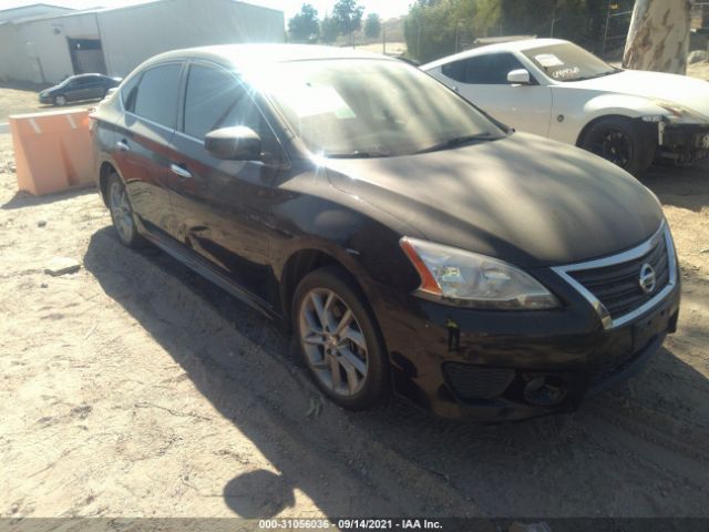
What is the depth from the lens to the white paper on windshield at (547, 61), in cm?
691.0
